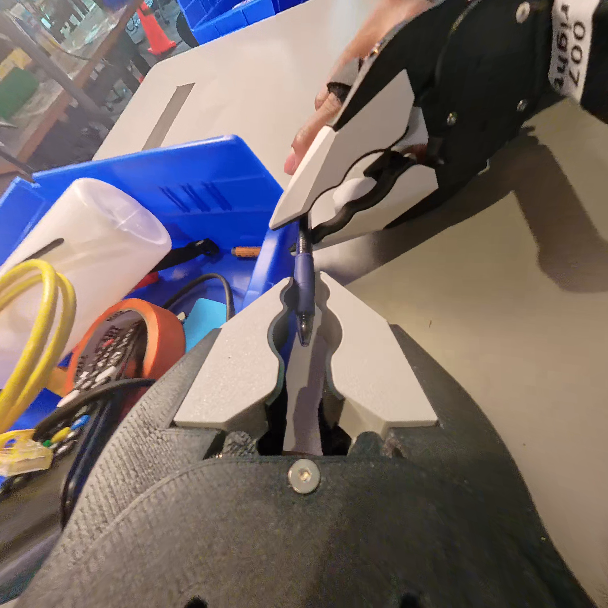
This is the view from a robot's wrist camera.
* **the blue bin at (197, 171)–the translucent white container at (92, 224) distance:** 8 cm
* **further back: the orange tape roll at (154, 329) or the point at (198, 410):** the orange tape roll at (154, 329)
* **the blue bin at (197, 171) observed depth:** 17 cm
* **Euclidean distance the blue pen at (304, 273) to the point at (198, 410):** 9 cm
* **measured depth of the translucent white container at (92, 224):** 17 cm
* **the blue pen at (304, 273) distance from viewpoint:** 14 cm
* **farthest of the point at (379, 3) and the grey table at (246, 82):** the grey table at (246, 82)
